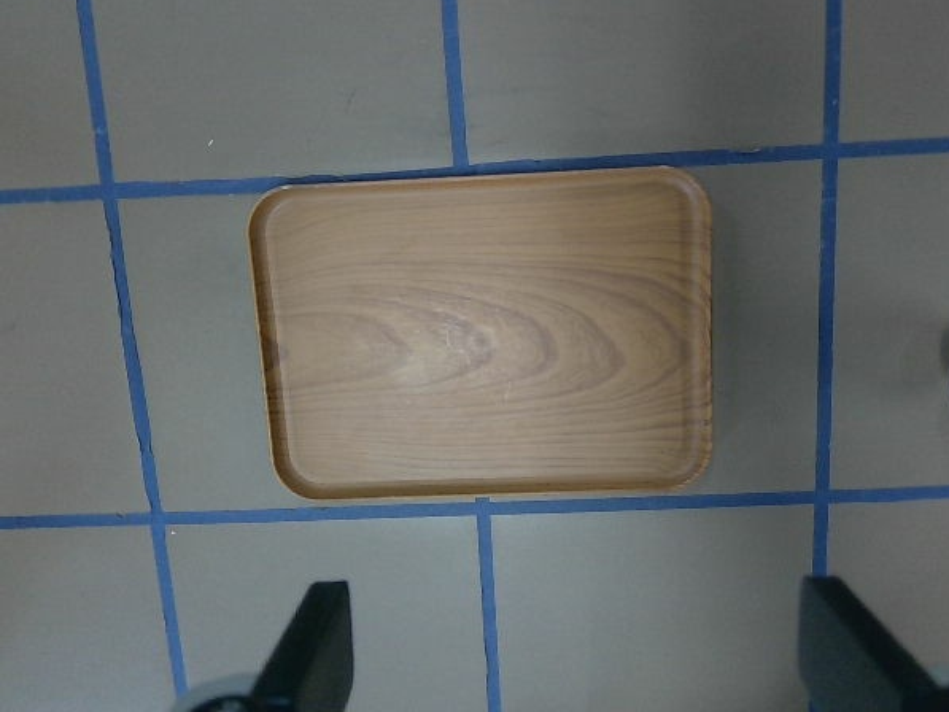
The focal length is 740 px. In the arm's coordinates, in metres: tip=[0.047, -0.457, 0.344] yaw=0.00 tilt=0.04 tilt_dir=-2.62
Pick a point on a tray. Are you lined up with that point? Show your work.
Tray: pixel (476, 331)
Where the gripper would land: (552, 347)
Gap right in the image ≈ -0.053 m
Gap up in the image ≈ 0.012 m
Image right, in the arm's axes = (cos(yaw), sin(yaw)) = (cos(0.00), sin(0.00)) = (1.000, 0.000)
Image up, in the arm's axes = (-sin(yaw), cos(yaw)) = (0.000, 1.000)
Move = gap right · image right + gap up · image up = -0.053 · (1.000, 0.000) + 0.012 · (0.000, 1.000) = (-0.053, 0.012) m
Goal = tip + move = (0.047, -0.457) + (-0.053, 0.012) = (-0.006, -0.445) m
Distance to move = √((-0.053)² + 0.012²) = 0.054 m
Lined up (within 0.02 m)? 0.054 ≥ 0.02, so no
